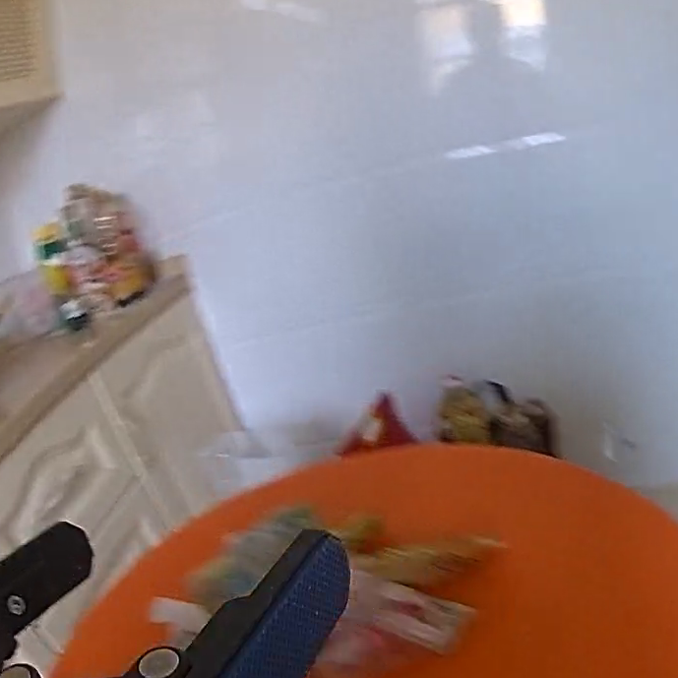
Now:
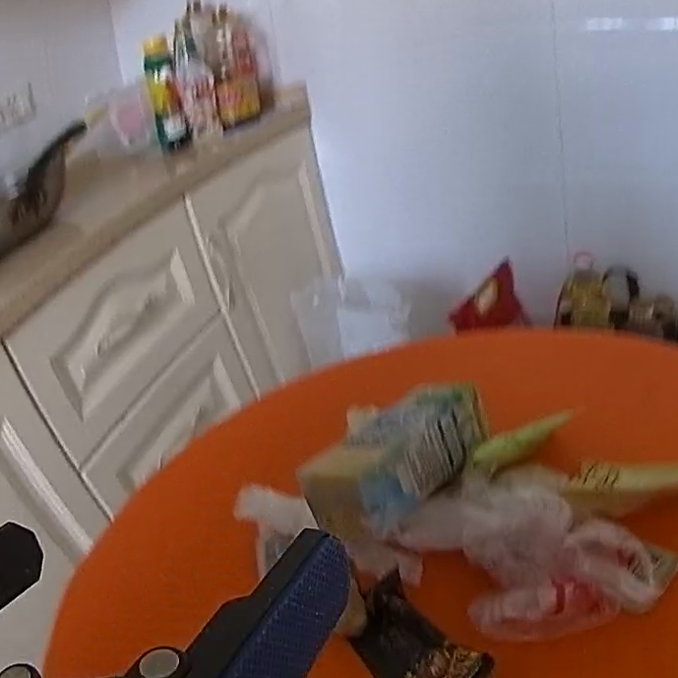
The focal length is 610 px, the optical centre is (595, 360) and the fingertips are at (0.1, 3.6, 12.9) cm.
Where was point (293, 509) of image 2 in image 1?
[195, 609]
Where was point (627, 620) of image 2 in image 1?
[436, 660]
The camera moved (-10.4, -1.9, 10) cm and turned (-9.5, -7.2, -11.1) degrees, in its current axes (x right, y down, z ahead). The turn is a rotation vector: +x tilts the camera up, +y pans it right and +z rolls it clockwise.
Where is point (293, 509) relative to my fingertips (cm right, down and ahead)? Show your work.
Match in image 1: (195, 609)
Lens distortion: too large to triangulate
Depth by eye ~ 31.8 cm
Right of the camera ~ -17.7 cm
Down from the camera ~ 8.7 cm
From the fingertips = (right, down, depth) - fingertips = (-17.7, 8.7, 31.8) - (0.1, 3.6, 12.9) = (-17.8, 5.1, 18.9) cm
Between the fingers? no
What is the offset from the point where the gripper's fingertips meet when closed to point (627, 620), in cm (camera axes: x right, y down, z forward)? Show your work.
Match in image 1: (436, 660)
Lens distortion: too large to triangulate
Depth by eye ~ 29.5 cm
Right of the camera ~ 1.7 cm
Down from the camera ~ 13.4 cm
From the fingertips = (right, down, depth) - fingertips = (1.7, 13.4, 29.5) - (0.1, 3.6, 12.9) = (1.6, 9.8, 16.6) cm
Between the fingers? no
